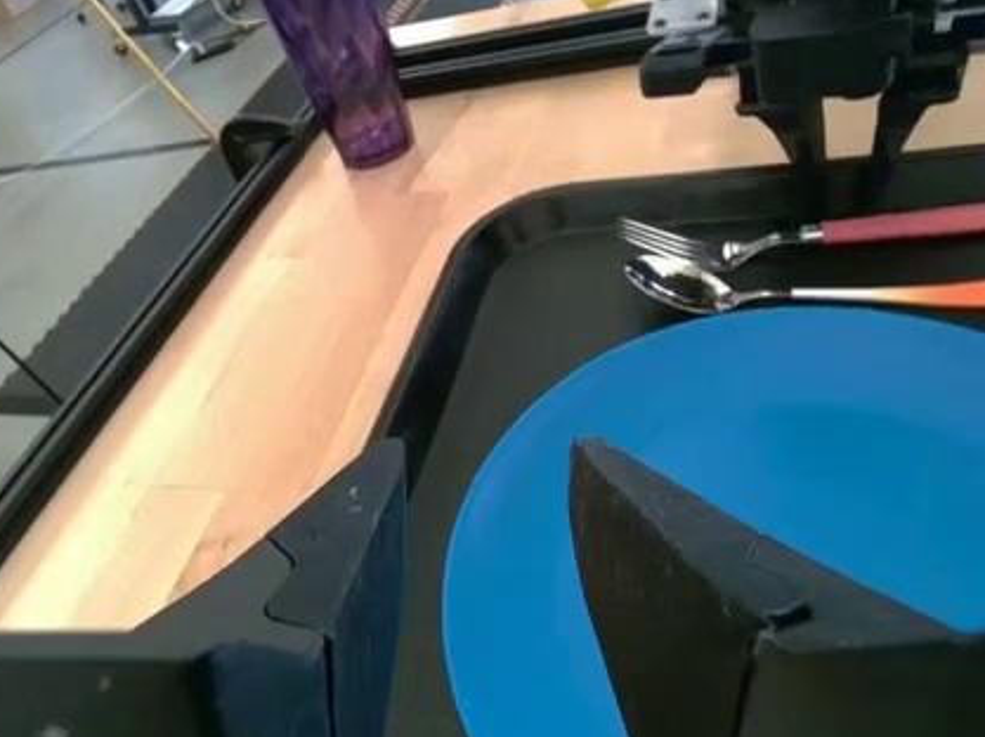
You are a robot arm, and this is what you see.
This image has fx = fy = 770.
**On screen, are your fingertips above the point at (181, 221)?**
no

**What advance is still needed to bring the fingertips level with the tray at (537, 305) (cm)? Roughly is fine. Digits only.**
31

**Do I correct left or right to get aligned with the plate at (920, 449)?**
right

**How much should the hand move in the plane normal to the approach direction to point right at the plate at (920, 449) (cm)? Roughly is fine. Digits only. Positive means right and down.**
[17, 8]

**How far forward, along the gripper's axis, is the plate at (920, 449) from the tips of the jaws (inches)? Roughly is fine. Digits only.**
6

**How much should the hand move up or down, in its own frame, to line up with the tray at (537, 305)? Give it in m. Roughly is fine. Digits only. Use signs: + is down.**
0.06

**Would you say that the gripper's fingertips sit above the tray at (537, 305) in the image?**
no

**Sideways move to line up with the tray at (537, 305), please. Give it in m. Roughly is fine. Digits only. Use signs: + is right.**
0.05

